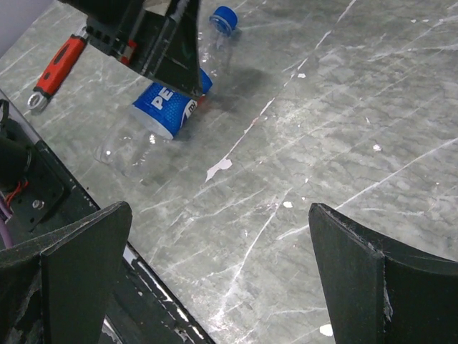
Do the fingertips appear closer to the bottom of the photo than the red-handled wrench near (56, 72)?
Yes.

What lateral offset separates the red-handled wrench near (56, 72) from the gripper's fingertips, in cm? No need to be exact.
Best guess: 26 cm to the left.

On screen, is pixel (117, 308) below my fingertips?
Yes.

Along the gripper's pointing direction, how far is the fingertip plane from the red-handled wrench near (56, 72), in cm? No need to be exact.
Around 33 cm forward.

